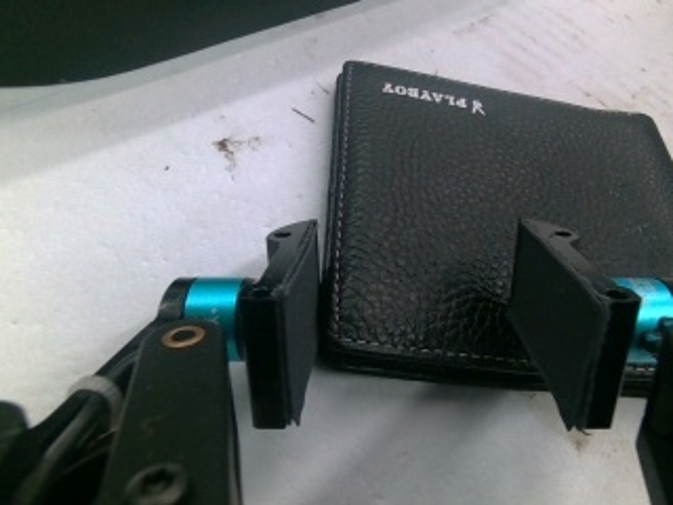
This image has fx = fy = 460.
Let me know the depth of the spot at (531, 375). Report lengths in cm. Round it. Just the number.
10

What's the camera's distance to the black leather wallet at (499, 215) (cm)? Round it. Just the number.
11

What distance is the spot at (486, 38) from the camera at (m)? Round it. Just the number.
0.19

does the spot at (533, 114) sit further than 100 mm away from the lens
Yes.

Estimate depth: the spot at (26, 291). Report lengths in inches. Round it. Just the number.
4

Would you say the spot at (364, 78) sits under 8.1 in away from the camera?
Yes.

